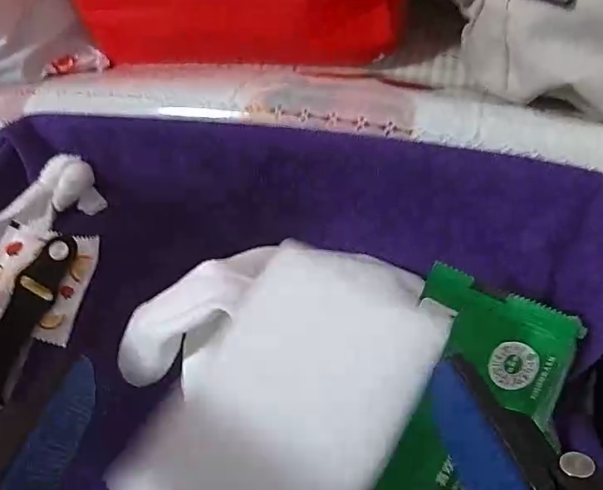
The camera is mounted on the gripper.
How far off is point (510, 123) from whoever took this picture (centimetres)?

About 21.7 cm

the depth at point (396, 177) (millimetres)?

About 221 mm

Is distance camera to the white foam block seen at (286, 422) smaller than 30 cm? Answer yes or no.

Yes

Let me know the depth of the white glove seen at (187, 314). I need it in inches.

About 6.3 in

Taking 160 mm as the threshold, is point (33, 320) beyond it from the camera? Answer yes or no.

Yes

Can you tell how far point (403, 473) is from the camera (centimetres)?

About 14.3 cm

